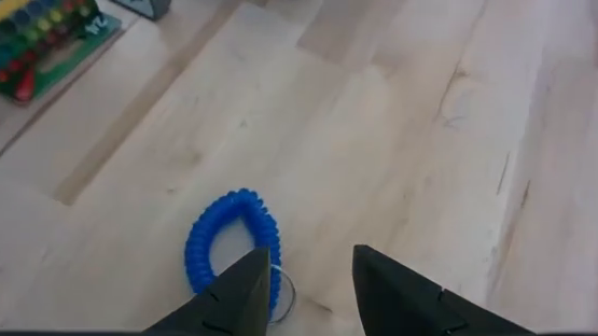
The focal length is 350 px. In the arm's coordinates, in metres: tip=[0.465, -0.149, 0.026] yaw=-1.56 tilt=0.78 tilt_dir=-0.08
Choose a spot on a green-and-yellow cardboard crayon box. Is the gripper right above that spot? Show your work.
Green-and-yellow cardboard crayon box: at (0, 37)
Going straight down, the gripper lands at: (298, 281)
Offset right in the picture ~ -0.140 m
Offset up in the picture ~ 0.107 m
Picture right, in the arm's axes = (cos(yaw), sin(yaw)) = (cos(-1.56), sin(-1.56)) = (0.011, -1.000)
Picture up, in the arm's axes = (-sin(yaw), cos(yaw)) = (1.000, 0.011)
Move = offset right * picture right + offset up * picture up = -0.140 * (0.011, -1.000) + 0.107 * (1.000, 0.011) = (0.105, 0.141) m
New position = tip + move = (0.465, -0.149) + (0.105, 0.141) = (0.570, -0.008) m
Distance to move = sqrt(0.105**2 + 0.141**2) = 0.176 m
Lined up (within 0.02 m)? 0.176 >= 0.02, so no
